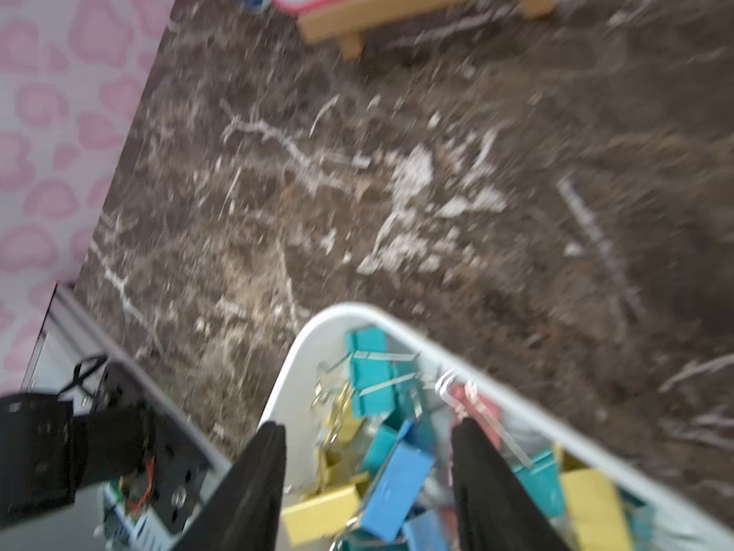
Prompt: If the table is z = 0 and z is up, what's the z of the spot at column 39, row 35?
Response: Its height is 11.3cm.

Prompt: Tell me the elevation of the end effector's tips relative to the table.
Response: The drop is 16.0cm.

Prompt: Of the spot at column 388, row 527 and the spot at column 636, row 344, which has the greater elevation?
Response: The spot at column 388, row 527 is higher.

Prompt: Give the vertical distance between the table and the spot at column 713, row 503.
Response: It's 0.0cm up.

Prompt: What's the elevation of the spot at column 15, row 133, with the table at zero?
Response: It's 10.3cm up.

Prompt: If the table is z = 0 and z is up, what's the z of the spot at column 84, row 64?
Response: Its height is 6.1cm.

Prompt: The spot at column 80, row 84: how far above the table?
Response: Its height is 5.7cm.

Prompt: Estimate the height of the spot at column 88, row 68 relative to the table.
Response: Its height is 5.5cm.

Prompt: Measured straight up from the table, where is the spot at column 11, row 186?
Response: It's 8.9cm up.

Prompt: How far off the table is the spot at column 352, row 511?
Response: Its height is 5.6cm.

